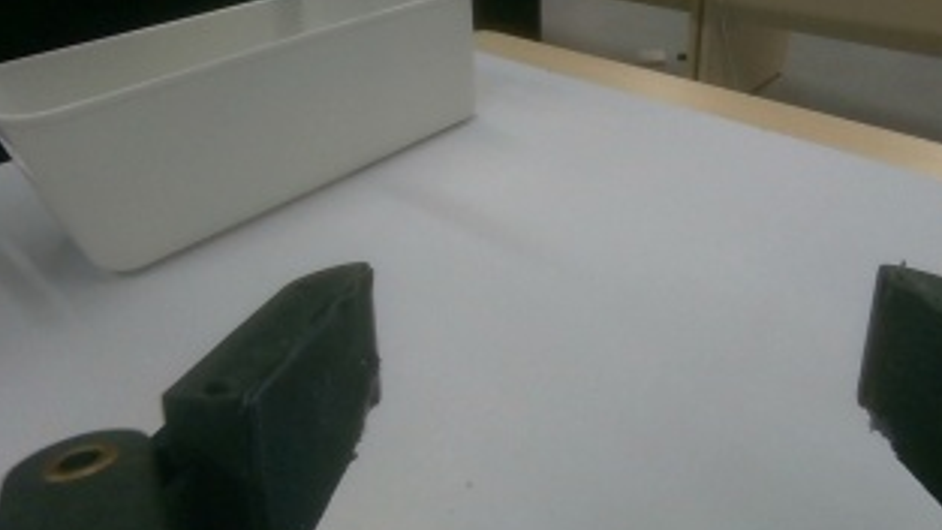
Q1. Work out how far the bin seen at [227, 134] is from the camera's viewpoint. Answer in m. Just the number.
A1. 0.348

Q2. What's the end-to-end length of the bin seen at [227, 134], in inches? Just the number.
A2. 10.2

